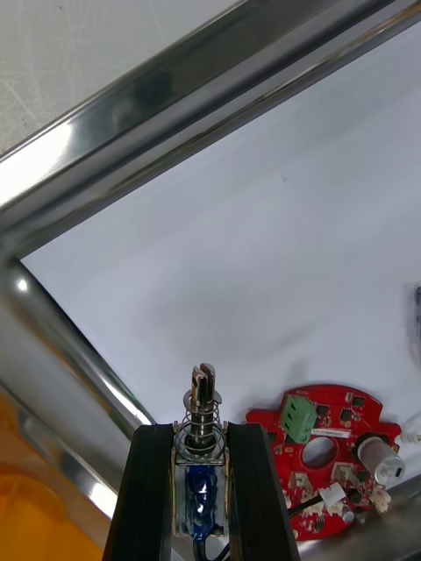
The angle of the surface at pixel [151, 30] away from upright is 90 degrees.
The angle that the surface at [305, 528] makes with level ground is 3 degrees.
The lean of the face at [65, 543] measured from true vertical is 11 degrees.
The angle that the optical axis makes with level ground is 72 degrees.
